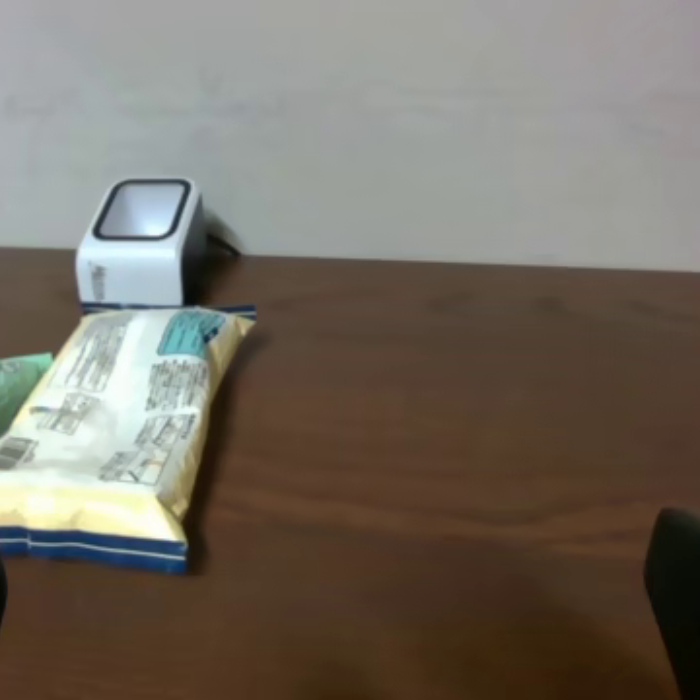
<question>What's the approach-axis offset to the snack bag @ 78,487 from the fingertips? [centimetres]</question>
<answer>17.4 centimetres</answer>
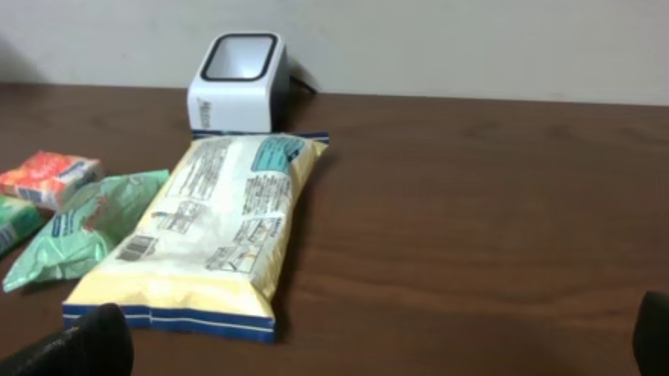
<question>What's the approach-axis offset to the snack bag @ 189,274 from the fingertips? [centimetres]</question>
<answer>17.4 centimetres</answer>
